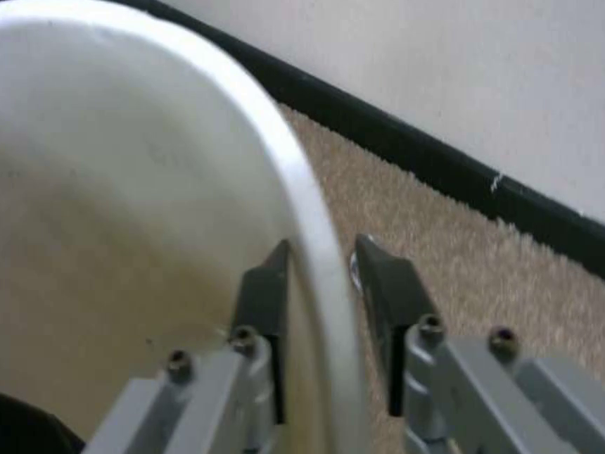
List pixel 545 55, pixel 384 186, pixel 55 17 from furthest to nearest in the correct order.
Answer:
pixel 384 186, pixel 545 55, pixel 55 17

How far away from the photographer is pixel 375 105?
1.470 ft

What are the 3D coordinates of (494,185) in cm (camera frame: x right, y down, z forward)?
(21.9, -3.5, 39.0)

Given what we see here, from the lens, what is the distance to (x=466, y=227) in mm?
402

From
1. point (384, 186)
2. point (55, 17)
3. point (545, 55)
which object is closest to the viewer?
point (55, 17)

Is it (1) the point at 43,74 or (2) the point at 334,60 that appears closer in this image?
(1) the point at 43,74

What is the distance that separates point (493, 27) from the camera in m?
0.309

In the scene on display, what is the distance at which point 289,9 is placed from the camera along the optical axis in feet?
1.355

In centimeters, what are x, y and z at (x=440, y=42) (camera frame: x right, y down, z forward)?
(13.9, -13.9, 34.5)

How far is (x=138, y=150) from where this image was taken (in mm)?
180

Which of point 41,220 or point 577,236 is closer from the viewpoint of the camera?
point 41,220

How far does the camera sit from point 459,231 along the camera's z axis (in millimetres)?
399

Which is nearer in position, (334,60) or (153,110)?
(153,110)

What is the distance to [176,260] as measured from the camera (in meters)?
0.206

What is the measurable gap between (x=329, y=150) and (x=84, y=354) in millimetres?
322

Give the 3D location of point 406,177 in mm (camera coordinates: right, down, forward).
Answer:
(130, -47, 427)

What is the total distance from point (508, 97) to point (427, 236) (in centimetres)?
13.4

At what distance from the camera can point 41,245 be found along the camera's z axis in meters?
0.195

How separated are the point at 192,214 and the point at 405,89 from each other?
1.008 feet

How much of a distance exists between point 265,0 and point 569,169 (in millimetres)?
374

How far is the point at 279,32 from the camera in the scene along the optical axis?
447mm

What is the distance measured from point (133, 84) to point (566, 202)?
1.480 feet

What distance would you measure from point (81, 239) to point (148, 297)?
0.152 ft
